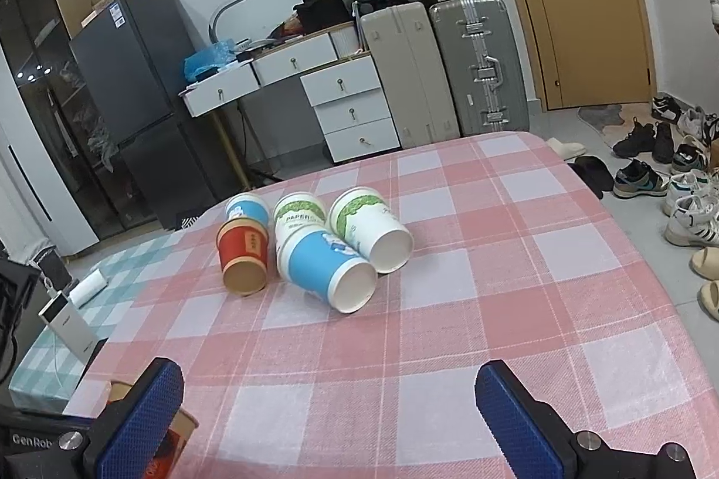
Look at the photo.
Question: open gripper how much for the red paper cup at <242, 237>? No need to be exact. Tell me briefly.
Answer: The red paper cup at <242, 237> measures 6 cm across.

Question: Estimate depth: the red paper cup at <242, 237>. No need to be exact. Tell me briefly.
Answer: In camera coordinates, the red paper cup at <242, 237> has a depth of 44 cm.

